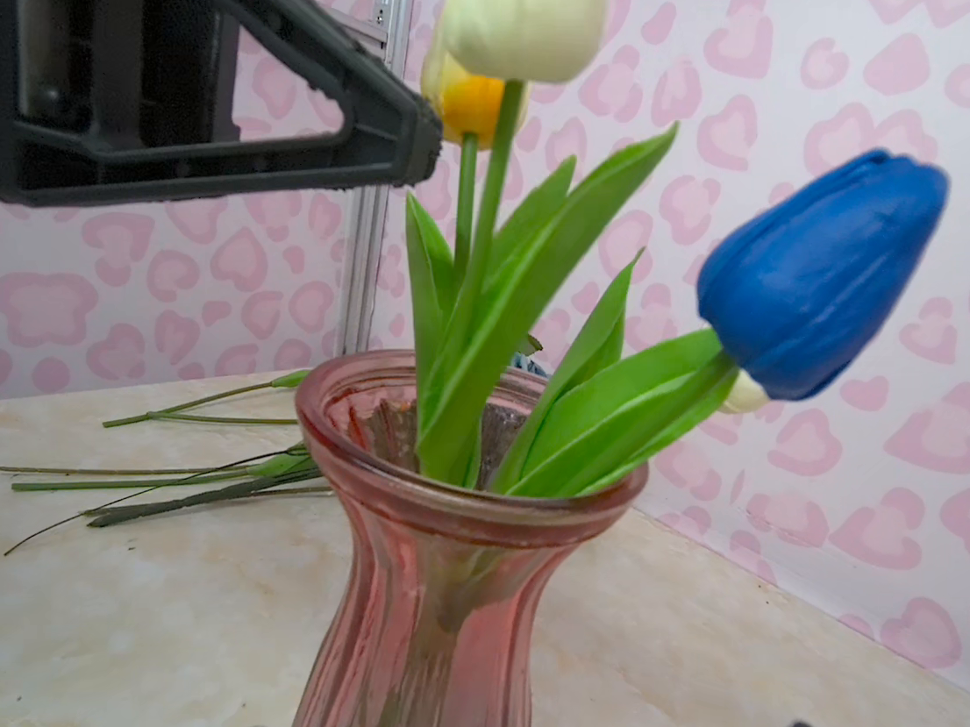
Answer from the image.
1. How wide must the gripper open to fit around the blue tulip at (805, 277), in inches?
About 1.1 inches.
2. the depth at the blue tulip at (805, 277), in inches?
About 4.0 inches.
